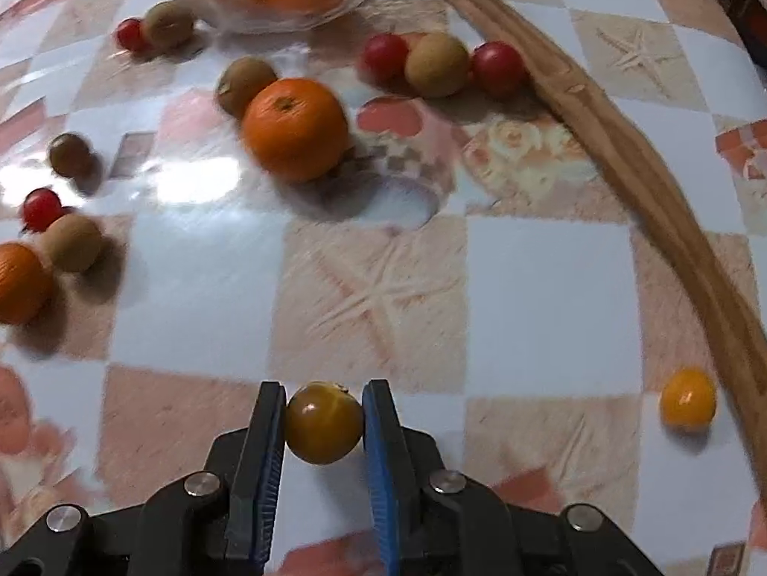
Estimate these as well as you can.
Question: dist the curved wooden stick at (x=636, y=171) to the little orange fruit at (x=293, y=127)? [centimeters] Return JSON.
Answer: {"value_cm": 12.8}

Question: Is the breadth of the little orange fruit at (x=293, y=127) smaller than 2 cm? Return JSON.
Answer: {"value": false}

